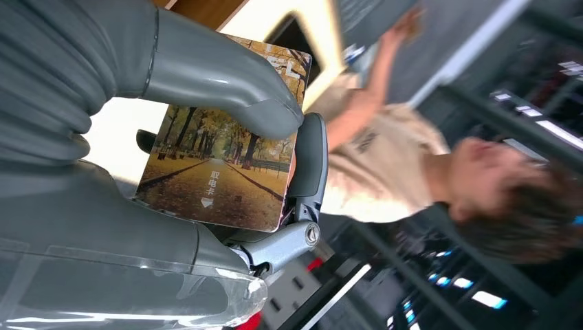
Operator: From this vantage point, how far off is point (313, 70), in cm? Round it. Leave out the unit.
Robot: 55
